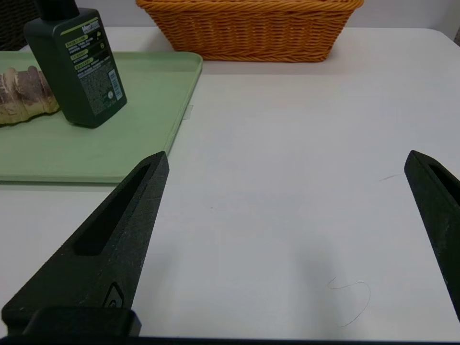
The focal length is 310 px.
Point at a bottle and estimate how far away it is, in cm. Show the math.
Location: (65, 34)
Edge pixels: (44, 74), (108, 42)
Size in pixels = √((108 − 44)² + (74 − 42)²) = 72 px
True size ≈ 6.7 cm
Depth = focal length × true size / size in pixels = 310 × 6.7 / 72 = 28.8 cm
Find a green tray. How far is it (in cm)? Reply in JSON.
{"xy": [42, 150], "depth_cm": 29.8}
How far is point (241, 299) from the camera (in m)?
0.191
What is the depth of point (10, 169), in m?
0.277
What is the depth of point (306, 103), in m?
0.363
